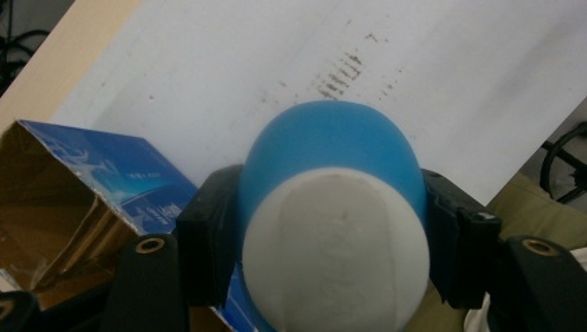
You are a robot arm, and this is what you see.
Given pixel x=295, y=60 and pixel x=35, y=267, return the one closer to the camera.
pixel x=35, y=267
What is the distance between the camera and pixel x=119, y=136? Answer in inches. Round it. Just the number.
13
Quick one: pixel x=224, y=57 nearer the lens than pixel x=265, y=262? Yes or no?
no
What's the camera depth reading for pixel x=159, y=97? Answer in inches. Round it. Just the number.
15
